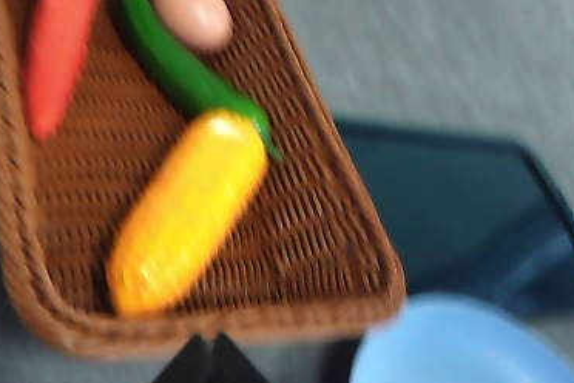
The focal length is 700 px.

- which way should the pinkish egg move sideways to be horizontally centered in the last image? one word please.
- Right
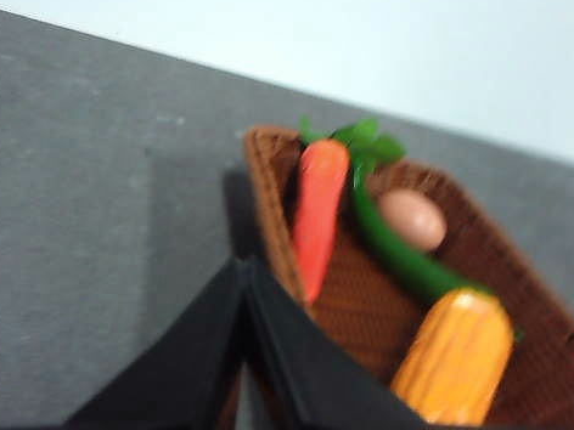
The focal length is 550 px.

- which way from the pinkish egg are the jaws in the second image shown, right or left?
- Left
